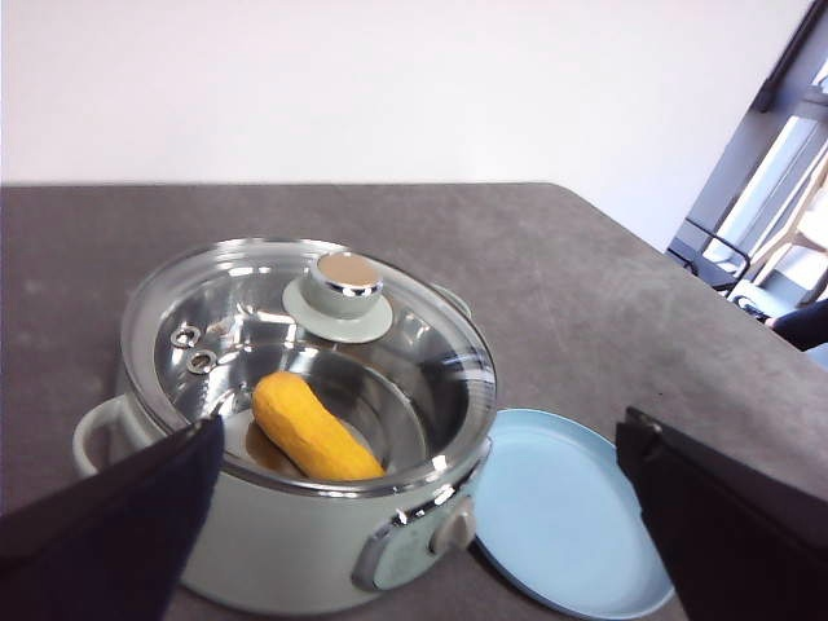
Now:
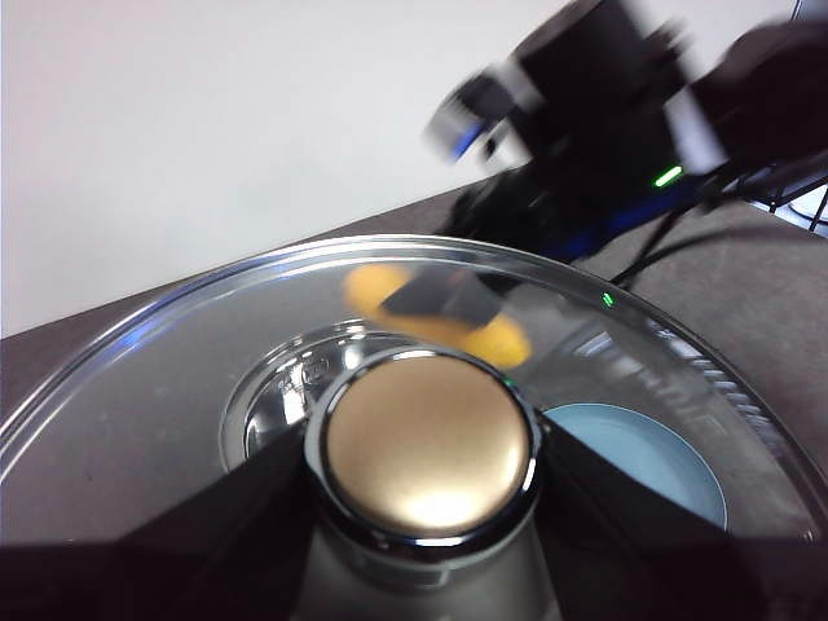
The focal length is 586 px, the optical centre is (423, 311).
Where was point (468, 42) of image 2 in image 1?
[472, 33]
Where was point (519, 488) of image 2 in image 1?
moved
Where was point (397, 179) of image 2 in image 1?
[363, 151]
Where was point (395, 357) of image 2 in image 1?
moved
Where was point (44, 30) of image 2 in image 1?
out of view
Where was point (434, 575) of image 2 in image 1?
moved
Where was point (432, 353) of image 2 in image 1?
moved
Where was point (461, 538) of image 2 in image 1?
moved
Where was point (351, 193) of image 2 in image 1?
[312, 148]
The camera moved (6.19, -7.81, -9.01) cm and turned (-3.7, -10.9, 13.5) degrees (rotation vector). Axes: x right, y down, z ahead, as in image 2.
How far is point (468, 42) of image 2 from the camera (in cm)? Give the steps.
Match in image 1: (472, 33)
Lens distortion: small
Corrected for the turn = (472, 33) rotated by (3.7, 10.9, -13.5) degrees = (514, -40)
Disparity in y = -40 - 42 = -82 px
Pixels from centre = -40 - 311 = -351 px
Depth = (focal length * move down - pixels from centre * move ahead) / disparity = (586 * (-7.81) - (-351) * (-9.01)) / (-82) = (-4576.66 - 3162.51) / (-82) = -7739.17 / (-82) = 94.4 cm
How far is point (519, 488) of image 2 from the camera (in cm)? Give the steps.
Match in image 1: it moved, so can't triangulate
Depth by eye ≈ 9.3 cm
